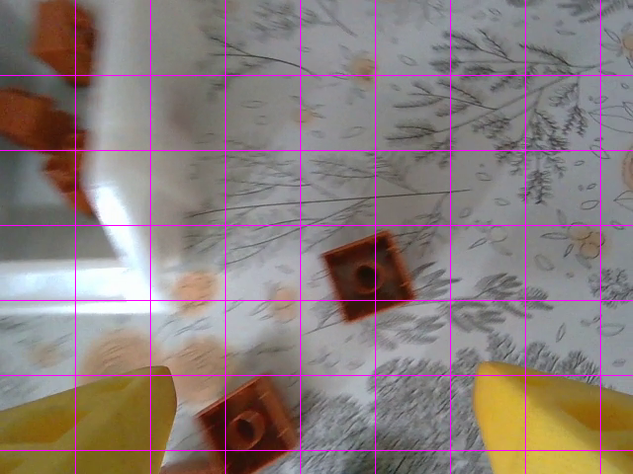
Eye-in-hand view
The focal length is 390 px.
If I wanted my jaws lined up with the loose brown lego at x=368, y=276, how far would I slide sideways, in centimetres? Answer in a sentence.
For the fingers to line up with the loose brown lego at x=368, y=276, the hand should shift 2.0 cm right.
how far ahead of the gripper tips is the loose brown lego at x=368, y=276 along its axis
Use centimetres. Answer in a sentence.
Moving straight along its axis, the tool tip reaches the level of the loose brown lego at x=368, y=276 after 7.2 cm.
